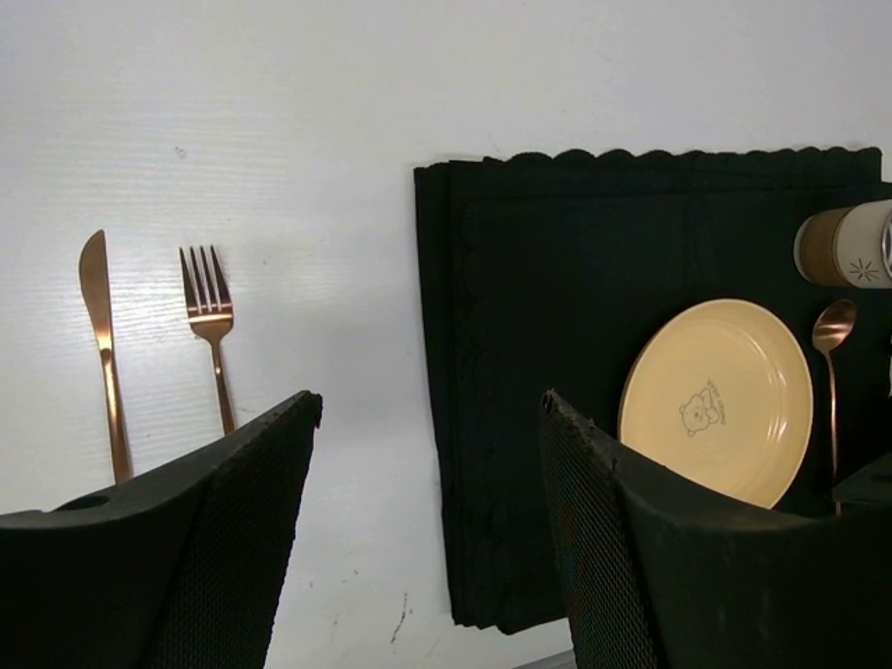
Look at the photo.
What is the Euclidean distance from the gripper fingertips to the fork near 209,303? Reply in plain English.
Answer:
The straight-line distance between the gripper tips and the fork near 209,303 is 248 mm.
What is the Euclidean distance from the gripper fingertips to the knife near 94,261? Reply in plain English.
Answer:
The straight-line distance between the gripper tips and the knife near 94,261 is 280 mm.
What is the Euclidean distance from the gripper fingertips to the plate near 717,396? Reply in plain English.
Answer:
The straight-line distance between the gripper tips and the plate near 717,396 is 406 mm.
